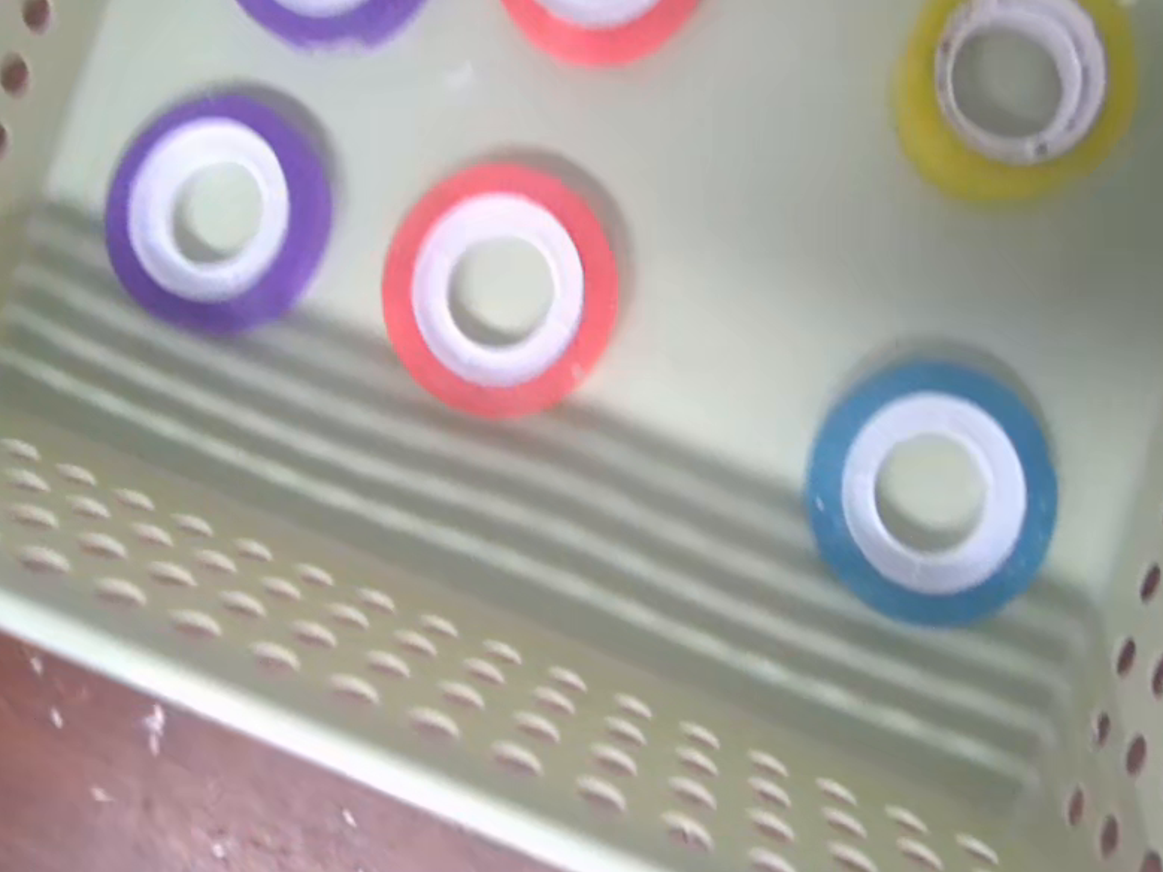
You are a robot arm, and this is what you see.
Question: If detections are sorted by top-left-origin y in descending order, which comes first, the blue tape roll located at (944, 397) or the yellow roll located at (984, 179)?
1) the blue tape roll 2) the yellow roll
Answer: 1) the blue tape roll

Question: Which vertical line of a 3x3 composition grid lies closer to the yellow roll located at (984, 179): right or left?
1) right 2) left
Answer: 1) right

Question: If only the left half of the picture were blacked out, would the blue tape roll located at (944, 397) be mostly blacked out too?
1) yes 2) no
Answer: 2) no

